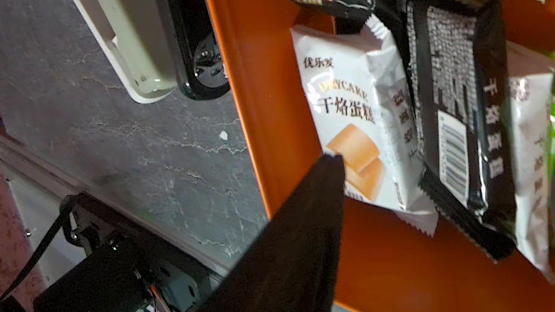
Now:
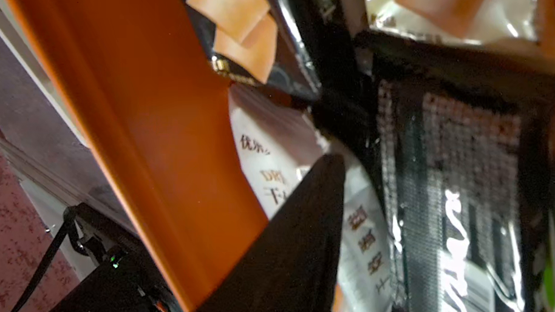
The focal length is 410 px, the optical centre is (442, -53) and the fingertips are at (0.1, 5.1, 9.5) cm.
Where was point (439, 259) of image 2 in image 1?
[438, 118]
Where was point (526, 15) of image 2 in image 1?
out of view
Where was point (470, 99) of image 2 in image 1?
[452, 8]
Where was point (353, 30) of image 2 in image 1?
out of view
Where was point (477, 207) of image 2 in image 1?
[456, 79]
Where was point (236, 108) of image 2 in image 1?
[301, 37]
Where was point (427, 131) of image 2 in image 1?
[430, 31]
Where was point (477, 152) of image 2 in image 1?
[454, 42]
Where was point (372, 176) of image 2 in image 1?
[406, 68]
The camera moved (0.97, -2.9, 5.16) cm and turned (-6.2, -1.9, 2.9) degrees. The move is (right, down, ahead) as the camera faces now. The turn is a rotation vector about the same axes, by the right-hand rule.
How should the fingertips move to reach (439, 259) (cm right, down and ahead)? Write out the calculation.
In image 1: (438, 118)
Lens distortion: small
With the camera's turn undone = (438, 118) rotated by (6.2, 1.9, -2.9) degrees = (459, 68)
Shift in y = 68 - 259 = -191 px
Pixels from centre = 68 - (-53) = 121 px
Depth = (focal length * move down - pixels from centre * move ahead) / shift = (410 * (-2.9) - 121 * 5.16) / (-191) = (-1189 - 624.36) / (-191) = -1813.36 / (-191) = 9.5 cm
Right of the camera ~ -0.1 cm
Down from the camera ~ 6.8 cm
Offset = (right, down, depth) - fingertips = (-0.1, 6.8, 9.5) - (0.1, 5.1, 9.5) = (-0.2, 1.7, 0.0) cm
Is that point where the fingertips would close? maybe
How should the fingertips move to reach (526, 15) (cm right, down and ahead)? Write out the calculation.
In image 1: out of view, so can't triangulate
Depth ~ 8.1 cm
Right of the camera = (x - centre x) * depth / focal length = (526 - 442) * 8.1 / 410 = 1.7 cm
Down from the camera = (y - centre y) * depth / focal length = (15 - (-53)) * 8.1 / 410 = 1.3 cm
Offset = (right, down, depth) - fingertips = (1.7, 1.3, 8.1) - (0.1, 5.1, 9.5) = (1.6, -3.8, -1.4) cm
Is that point where the fingertips would close? no
